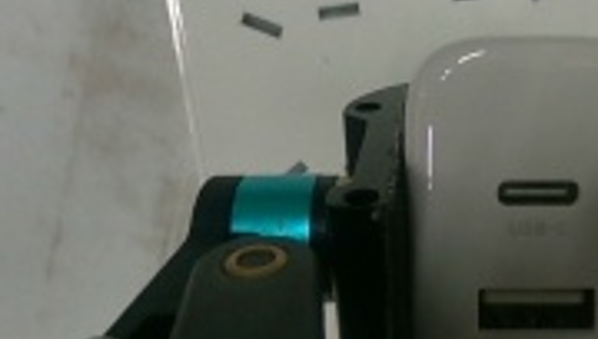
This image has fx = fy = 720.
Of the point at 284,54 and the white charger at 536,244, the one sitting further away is the point at 284,54.
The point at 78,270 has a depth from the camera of 6.8 inches.
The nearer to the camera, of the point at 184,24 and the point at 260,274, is the point at 260,274.
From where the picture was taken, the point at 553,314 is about 3.5 inches away.
